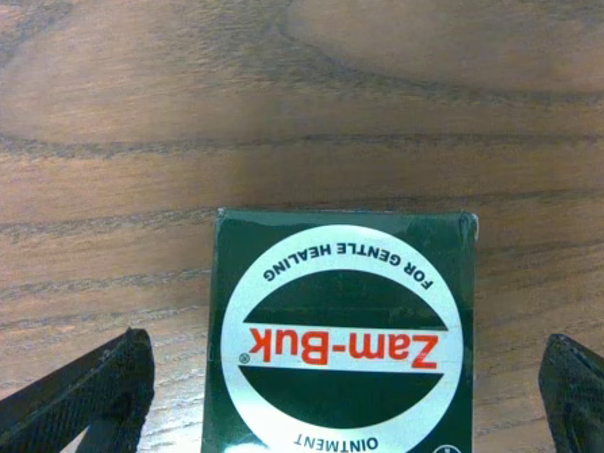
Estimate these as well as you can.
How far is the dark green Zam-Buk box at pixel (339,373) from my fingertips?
About 4 mm.

